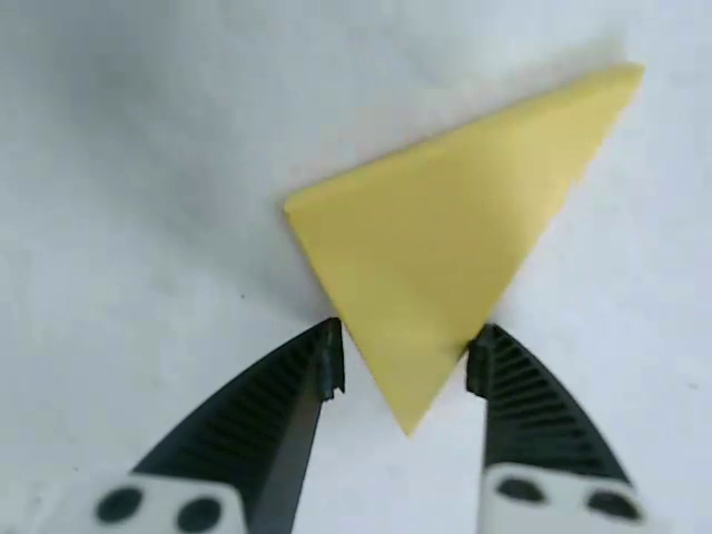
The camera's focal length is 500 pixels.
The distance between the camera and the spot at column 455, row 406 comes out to 13.9 cm.
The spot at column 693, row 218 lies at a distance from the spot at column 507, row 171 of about 4.1 cm.
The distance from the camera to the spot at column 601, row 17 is 8.9 cm.
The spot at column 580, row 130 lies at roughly 9.9 cm from the camera.
